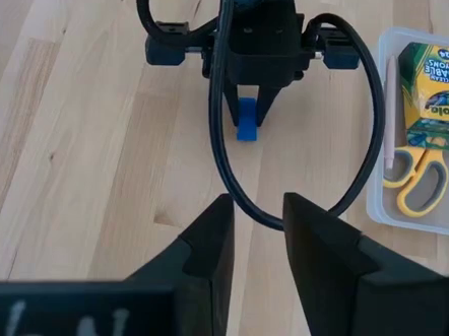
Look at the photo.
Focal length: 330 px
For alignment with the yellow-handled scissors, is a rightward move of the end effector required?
Yes
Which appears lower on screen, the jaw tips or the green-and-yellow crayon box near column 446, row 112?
The jaw tips
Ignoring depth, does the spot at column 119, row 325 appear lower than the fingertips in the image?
Yes
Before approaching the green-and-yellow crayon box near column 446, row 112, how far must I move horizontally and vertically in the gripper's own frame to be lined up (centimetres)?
right by 20.8, then down by 2.2
